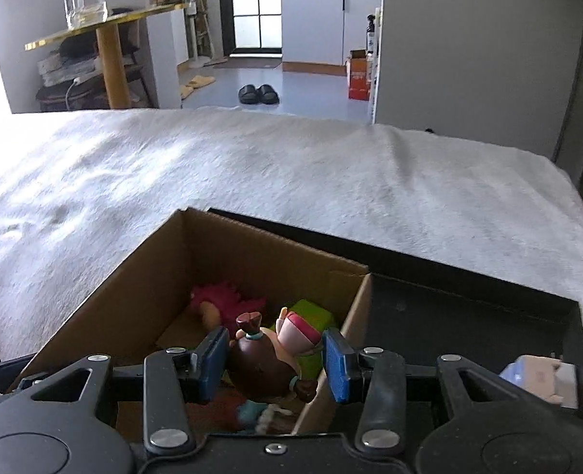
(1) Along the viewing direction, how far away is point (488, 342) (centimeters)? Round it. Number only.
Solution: 27
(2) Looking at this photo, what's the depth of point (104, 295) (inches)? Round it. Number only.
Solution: 8
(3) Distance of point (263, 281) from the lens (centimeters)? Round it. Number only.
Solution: 26
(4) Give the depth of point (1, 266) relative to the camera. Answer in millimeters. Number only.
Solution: 341
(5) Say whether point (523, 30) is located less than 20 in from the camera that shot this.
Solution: No.
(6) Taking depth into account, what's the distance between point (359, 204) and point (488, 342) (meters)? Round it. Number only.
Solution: 0.23
